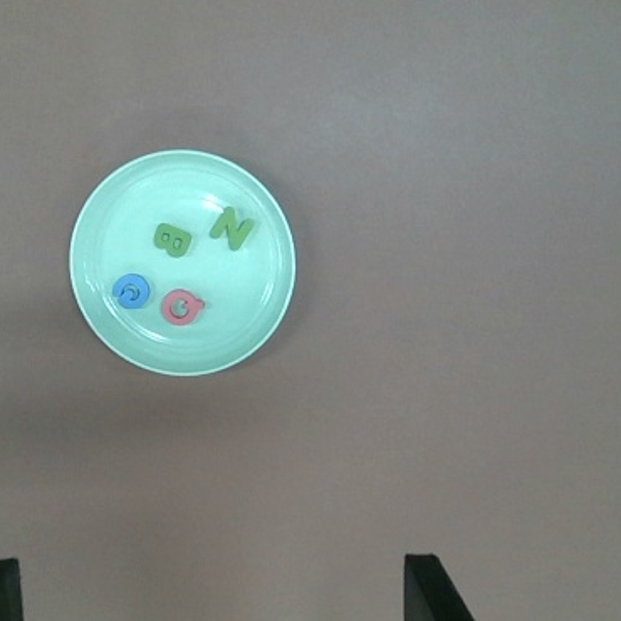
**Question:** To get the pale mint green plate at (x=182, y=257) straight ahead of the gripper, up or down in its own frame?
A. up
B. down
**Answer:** A. up

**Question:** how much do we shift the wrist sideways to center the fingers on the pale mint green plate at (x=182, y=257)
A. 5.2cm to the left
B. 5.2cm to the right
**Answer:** A. 5.2cm to the left

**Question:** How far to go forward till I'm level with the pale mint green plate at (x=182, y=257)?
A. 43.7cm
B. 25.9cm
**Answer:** A. 43.7cm

